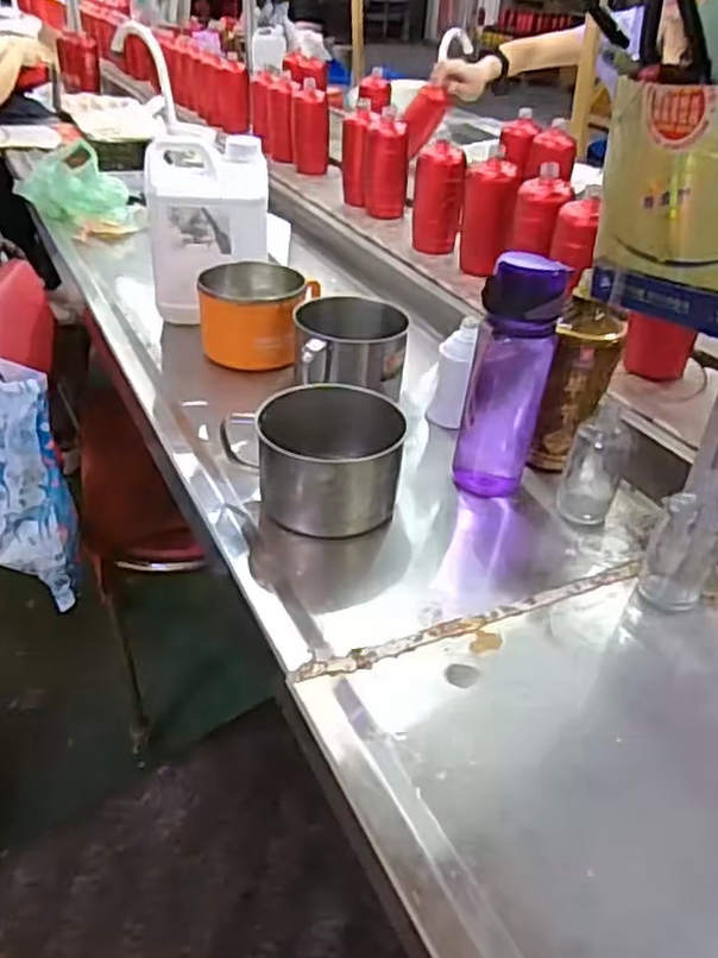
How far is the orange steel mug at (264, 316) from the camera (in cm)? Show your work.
Edge pixels: (197, 291), (321, 291)
Actual size ~ 16.0 cm
Size in pixels = 321 - 197 = 124 px
Focal length ~ 750 px
Distance = focal length * actual size / size in pixels = 750 * 16.0 / 124 = 96.8 cm
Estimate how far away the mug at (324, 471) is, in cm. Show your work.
Edge pixels: (219, 435), (406, 435)
Actual size ~ 17.7 cm
Size in pixels = 406 - 219 = 187 px
Distance = focal length * actual size / size in pixels = 750 * 17.7 / 187 = 71.0 cm
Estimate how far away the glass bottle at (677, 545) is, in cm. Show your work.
Edge pixels: (701, 497), (660, 611)
Actual size ~ 10.4 cm
Size in pixels = sqrt((701 - 660)**2 + (611 - 497)**2) = 121 px
Distance = focal length * actual size / size in pixels = 750 * 10.4 / 121 = 64.5 cm
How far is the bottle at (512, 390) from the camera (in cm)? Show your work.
Edge pixels: (532, 253), (477, 497)
Actual size ~ 23.5 cm
Size in pixels = sqrt((532 - 477)**2 + (497 - 253)**2) = 250 px
Distance = focal length * actual size / size in pixels = 750 * 23.5 / 250 = 70.5 cm
